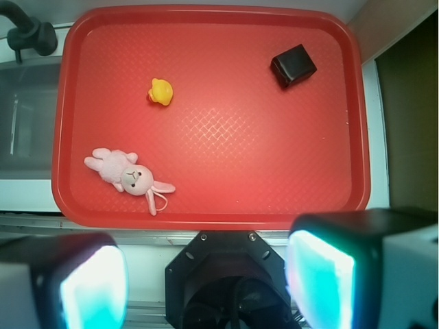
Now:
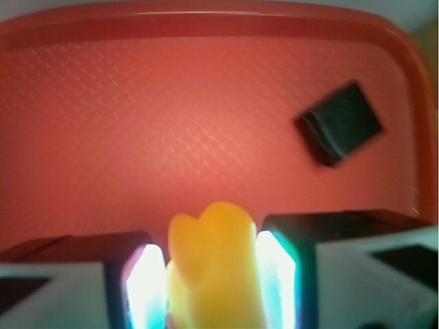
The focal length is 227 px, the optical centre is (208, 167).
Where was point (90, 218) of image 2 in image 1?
[162, 109]
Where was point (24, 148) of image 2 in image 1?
[129, 74]
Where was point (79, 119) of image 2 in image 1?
[159, 62]
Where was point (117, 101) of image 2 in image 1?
[178, 54]
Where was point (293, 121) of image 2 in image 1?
[269, 66]
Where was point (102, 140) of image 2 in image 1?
[170, 72]
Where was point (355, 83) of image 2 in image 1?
[301, 45]
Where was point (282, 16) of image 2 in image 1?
[264, 14]
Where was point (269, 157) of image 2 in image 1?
[255, 84]
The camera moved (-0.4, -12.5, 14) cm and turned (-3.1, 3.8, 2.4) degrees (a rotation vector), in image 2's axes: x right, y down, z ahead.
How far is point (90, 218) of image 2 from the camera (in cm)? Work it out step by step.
Same point in image 1: (162, 109)
Lens distortion: small
With the camera's turn undone = (162, 109) rotated by (3.1, -3.8, -2.4) degrees = (142, 97)
Parallax in y = 97 - 218 = -121 px
Pixels from centre = 97 - 167 = -70 px
Depth = (focal length · move down - pixels from centre · move ahead) / parallax = (227 · (-12.5) - (-70) · 14) / (-121) = (-2837.5 - (-980)) / (-121) = -1857.5 / (-121) = 15.4 cm
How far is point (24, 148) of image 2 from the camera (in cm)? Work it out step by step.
Same point in image 1: (129, 74)
Lens distortion: too large to triangulate
Estimated depth ≈ 14.9 cm
